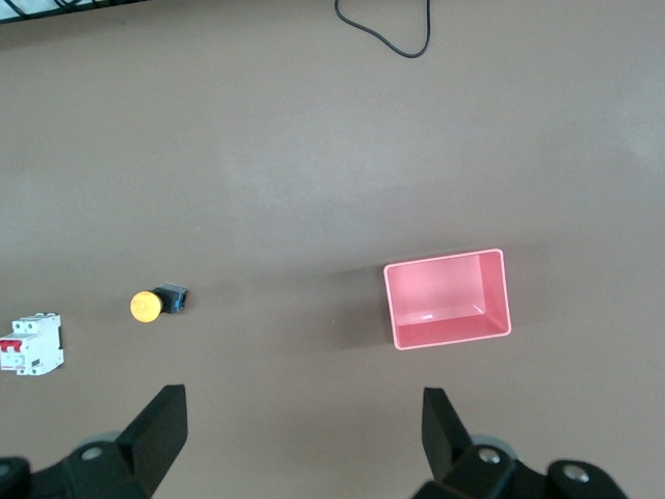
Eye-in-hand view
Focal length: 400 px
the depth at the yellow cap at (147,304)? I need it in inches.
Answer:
19.6in
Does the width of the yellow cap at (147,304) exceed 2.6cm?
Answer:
yes
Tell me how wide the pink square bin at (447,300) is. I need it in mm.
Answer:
154mm
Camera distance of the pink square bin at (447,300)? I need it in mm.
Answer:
557mm
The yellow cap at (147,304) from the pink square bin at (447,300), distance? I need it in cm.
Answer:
39.4cm
